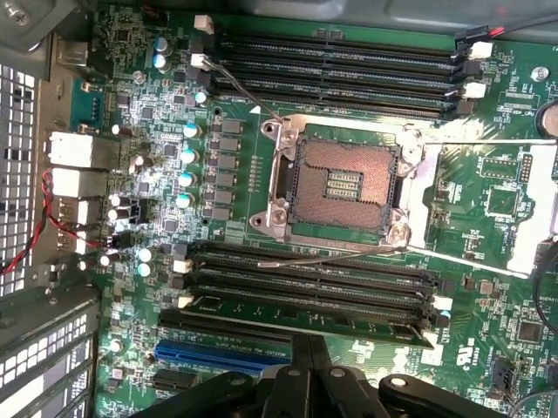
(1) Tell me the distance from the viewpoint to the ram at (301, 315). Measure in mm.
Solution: The depth is 200 millimetres.
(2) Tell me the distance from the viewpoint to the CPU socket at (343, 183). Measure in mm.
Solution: The depth is 203 millimetres.
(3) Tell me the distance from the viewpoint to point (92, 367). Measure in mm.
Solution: The depth is 223 millimetres.
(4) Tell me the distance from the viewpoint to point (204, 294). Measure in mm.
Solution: The depth is 209 millimetres.
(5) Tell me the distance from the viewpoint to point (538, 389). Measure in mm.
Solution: The depth is 205 millimetres.
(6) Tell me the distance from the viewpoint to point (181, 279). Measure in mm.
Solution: The depth is 197 millimetres.
